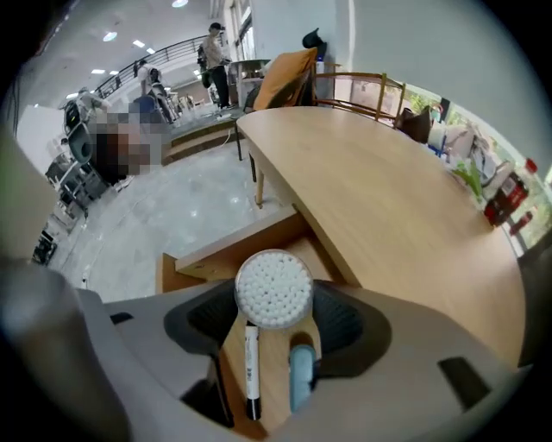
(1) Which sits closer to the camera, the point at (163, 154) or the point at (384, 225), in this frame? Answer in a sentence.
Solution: Checking the point at (163, 154) against the point at (384, 225), the one with less depth is the point at (384, 225).
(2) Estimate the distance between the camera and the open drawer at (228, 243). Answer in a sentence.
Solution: The distance between the lens and the open drawer at (228, 243) is 15.1cm.
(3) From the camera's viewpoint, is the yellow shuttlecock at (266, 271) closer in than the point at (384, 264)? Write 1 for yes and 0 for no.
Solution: I'd need a view that shows the yellow shuttlecock, and this one doesn't.
